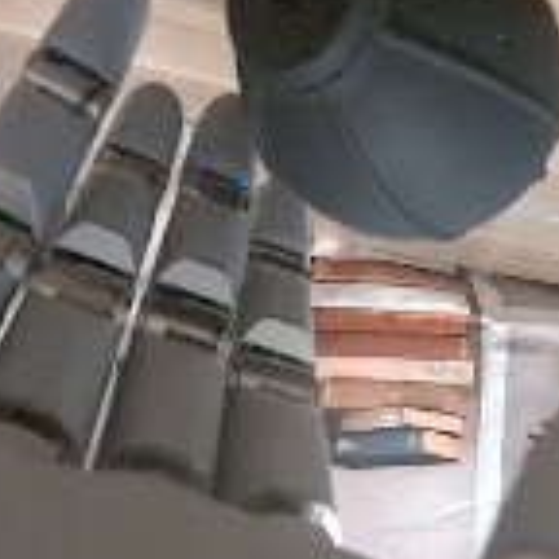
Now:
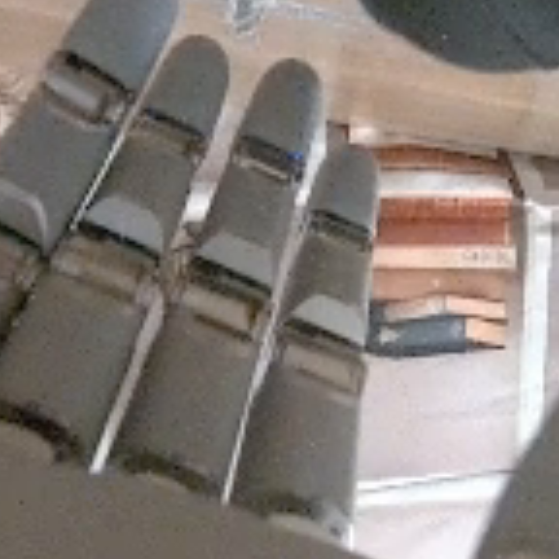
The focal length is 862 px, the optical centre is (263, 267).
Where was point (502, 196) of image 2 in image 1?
[459, 311]
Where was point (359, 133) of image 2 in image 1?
[322, 246]
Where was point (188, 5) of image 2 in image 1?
hidden
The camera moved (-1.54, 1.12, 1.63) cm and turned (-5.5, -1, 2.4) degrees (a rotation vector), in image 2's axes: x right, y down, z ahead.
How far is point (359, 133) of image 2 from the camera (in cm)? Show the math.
Match in image 1: (322, 246)
Lens distortion: small, but non-square pixels can throw off triangulation
Estimated depth ≈ 62.9 cm
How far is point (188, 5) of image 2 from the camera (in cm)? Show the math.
Match in image 1: hidden, so can't triangulate
Estimated depth ≈ 35.2 cm
